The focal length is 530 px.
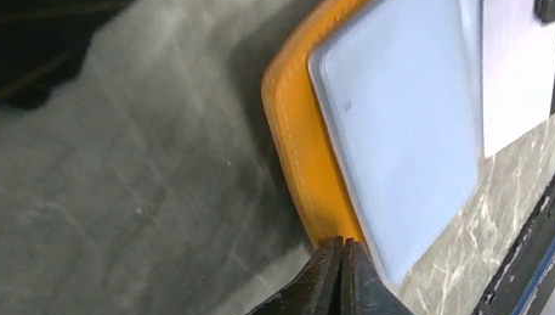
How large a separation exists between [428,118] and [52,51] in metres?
0.10

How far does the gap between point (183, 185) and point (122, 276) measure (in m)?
0.02

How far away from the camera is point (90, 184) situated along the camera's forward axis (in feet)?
0.35

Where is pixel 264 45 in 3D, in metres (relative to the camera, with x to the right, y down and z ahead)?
(-0.002, -0.025, 0.123)

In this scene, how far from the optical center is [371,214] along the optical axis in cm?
14.5

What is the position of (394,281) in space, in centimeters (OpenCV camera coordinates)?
(3.8, 4.1, 16.6)

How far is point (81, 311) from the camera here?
4.54 inches

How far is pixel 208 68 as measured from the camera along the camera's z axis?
0.12 m

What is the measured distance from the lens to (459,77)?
0.16m

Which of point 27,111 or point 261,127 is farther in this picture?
point 261,127

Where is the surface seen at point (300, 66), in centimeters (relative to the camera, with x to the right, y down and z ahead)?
(0.6, -2.0, 11.9)

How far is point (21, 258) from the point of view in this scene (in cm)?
10.3

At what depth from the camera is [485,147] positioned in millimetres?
188

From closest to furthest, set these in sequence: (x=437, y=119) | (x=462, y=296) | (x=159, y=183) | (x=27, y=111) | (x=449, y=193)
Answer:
(x=27, y=111) < (x=159, y=183) < (x=437, y=119) < (x=449, y=193) < (x=462, y=296)

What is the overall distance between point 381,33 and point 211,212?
0.194 ft

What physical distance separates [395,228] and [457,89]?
0.05 metres

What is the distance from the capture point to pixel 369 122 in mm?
132

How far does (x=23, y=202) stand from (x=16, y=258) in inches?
0.43

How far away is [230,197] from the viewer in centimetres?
13.2

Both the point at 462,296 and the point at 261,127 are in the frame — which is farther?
the point at 462,296

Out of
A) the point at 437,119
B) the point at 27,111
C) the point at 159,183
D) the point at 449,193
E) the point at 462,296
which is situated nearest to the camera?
the point at 27,111

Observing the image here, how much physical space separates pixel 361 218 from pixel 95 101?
0.08 meters

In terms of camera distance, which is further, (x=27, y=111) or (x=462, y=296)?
(x=462, y=296)
